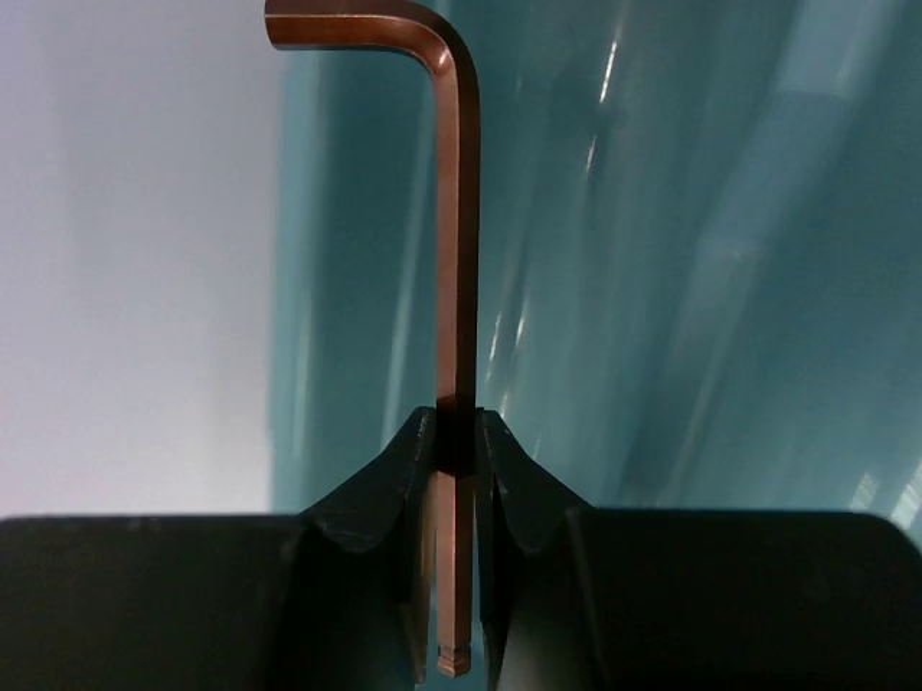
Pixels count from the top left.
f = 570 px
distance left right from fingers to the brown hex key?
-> 12 millimeters to the left
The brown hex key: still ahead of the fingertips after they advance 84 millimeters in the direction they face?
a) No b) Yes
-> a
